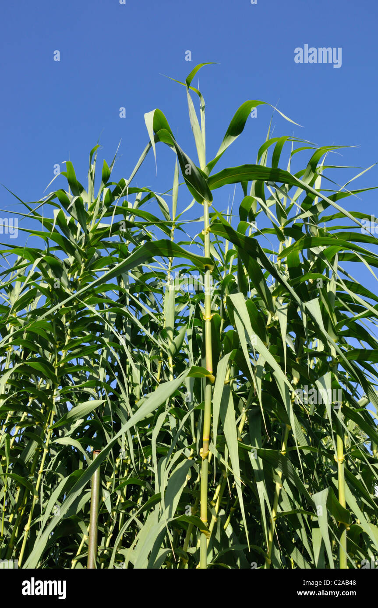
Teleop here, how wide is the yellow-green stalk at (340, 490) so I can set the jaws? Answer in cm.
2.6 cm

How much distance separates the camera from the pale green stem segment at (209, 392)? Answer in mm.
2564 mm

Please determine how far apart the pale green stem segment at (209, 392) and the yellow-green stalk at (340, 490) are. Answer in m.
0.753 m

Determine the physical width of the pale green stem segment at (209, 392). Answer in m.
0.024 m

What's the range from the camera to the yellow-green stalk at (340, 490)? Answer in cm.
273.4 cm

